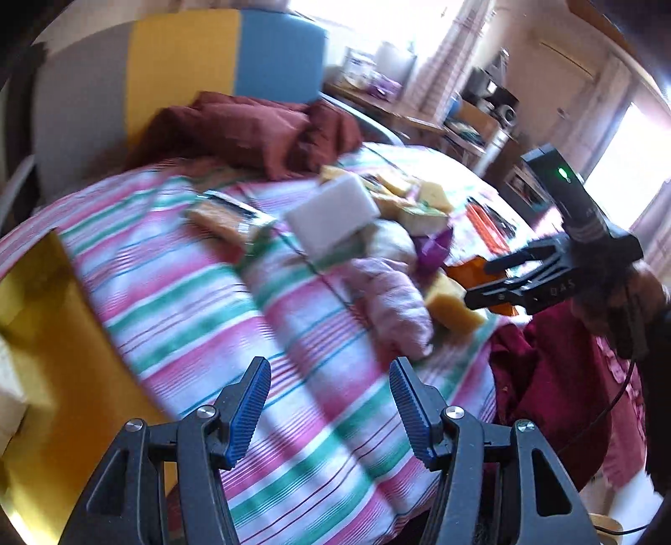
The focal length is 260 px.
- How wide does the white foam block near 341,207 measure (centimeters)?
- 5.7 centimeters
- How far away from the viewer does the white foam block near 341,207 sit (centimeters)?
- 26.5 centimeters
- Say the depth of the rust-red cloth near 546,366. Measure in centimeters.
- 18.6 centimeters
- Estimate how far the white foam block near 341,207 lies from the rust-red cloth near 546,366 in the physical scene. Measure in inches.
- 10.9 inches
